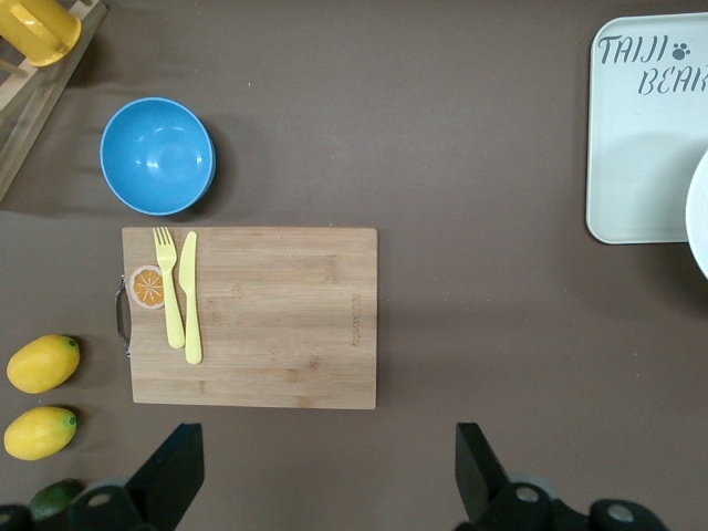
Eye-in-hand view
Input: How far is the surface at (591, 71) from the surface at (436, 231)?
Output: About 26.8 cm.
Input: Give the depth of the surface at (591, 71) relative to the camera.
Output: About 51.6 cm.
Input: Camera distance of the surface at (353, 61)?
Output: About 52.9 cm.
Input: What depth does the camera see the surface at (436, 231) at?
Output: About 54.9 cm.
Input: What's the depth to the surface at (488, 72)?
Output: About 52.4 cm.
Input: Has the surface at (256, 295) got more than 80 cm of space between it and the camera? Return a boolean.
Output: False
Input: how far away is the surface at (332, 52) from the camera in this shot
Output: About 52.8 cm.
